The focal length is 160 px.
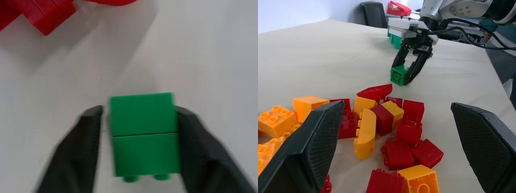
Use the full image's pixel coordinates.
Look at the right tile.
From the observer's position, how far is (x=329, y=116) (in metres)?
0.077

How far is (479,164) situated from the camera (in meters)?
0.073

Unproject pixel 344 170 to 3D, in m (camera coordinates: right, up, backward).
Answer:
(-0.048, -0.084, -0.181)

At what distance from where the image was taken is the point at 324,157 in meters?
0.071

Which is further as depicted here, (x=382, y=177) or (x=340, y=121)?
(x=382, y=177)

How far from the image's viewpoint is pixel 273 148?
15.9 centimetres

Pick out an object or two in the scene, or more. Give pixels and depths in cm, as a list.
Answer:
- block (399,75): 32.2 cm

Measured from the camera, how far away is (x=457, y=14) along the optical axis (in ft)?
0.996

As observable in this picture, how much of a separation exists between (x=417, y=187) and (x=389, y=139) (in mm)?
84

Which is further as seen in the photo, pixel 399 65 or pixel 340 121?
pixel 399 65

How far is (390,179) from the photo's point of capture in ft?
0.472

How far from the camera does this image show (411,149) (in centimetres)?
19.3

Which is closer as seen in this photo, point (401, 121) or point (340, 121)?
point (340, 121)

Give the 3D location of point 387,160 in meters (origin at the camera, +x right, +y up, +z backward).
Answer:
(0.000, -0.074, -0.182)

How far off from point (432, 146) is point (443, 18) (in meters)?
0.259

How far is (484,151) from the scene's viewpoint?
6.9 centimetres

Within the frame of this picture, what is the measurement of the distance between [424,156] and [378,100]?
0.402 ft

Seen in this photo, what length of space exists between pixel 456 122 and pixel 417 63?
22.9cm
